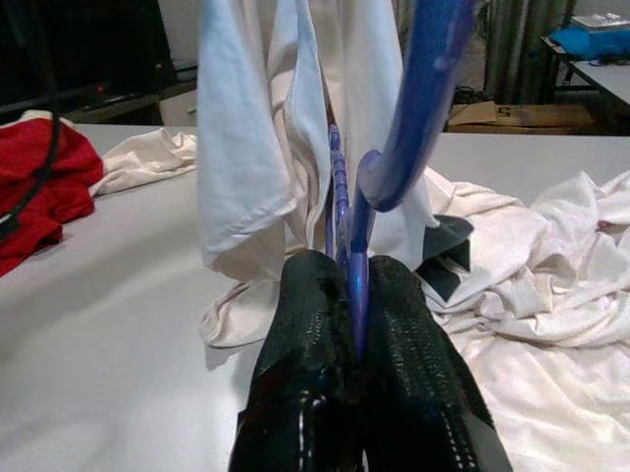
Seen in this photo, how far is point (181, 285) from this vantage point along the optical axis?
0.374m

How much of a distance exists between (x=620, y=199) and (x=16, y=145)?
703mm

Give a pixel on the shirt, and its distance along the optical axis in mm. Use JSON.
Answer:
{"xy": [261, 148], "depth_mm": 202}

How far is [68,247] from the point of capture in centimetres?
46.2

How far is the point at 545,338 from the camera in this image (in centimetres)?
24.3

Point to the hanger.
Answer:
[346, 210]

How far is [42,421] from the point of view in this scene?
257mm

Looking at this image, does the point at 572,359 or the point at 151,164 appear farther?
the point at 151,164

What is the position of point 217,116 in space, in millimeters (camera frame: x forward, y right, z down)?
(204, -50, -62)

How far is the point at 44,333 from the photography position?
0.333m

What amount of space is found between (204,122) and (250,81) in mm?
35

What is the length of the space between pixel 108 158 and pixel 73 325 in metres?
0.400

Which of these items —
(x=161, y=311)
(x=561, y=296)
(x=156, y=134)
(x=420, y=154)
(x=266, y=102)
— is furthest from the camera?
(x=156, y=134)

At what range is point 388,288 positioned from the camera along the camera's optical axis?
7.4cm

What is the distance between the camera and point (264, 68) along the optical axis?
0.206 metres

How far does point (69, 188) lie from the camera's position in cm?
55.2

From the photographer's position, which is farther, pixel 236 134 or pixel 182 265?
pixel 182 265

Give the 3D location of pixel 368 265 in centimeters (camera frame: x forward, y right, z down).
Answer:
(8.3, 1.2, 0.6)

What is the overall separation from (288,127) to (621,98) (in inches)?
36.13
